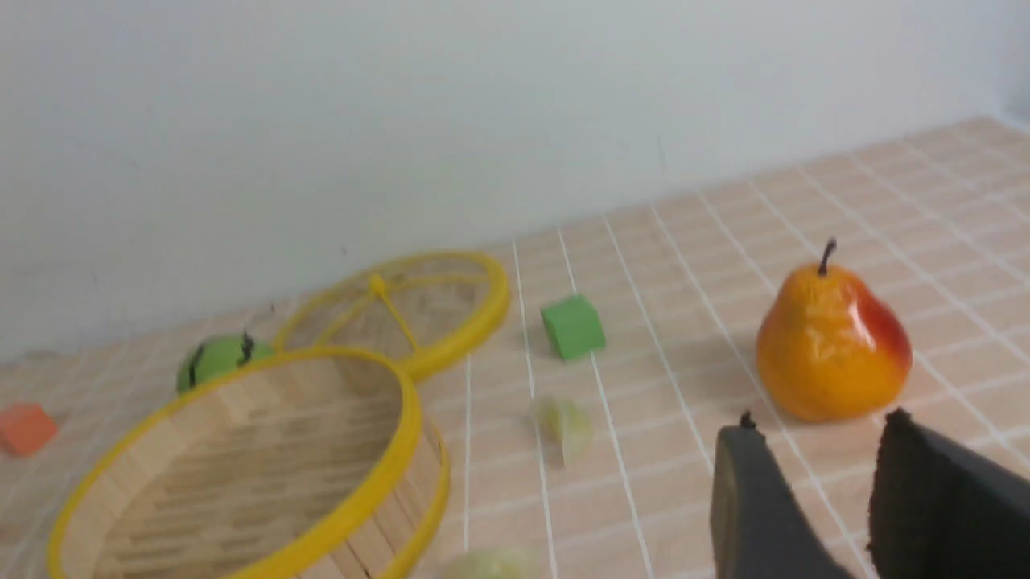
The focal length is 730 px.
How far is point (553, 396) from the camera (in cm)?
52.0
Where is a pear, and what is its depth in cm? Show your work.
Location: (834, 349)
Endpoints: (779, 291), (877, 410)
Span in pixels = sqrt((877 - 779)**2 + (410 - 291)**2) = 154 px
True span ~ 8.4 cm
Depth = focal length * true span / span in pixels = 730 * 8.4 / 154 = 39.8 cm
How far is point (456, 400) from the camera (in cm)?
54.9
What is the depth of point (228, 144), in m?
0.70
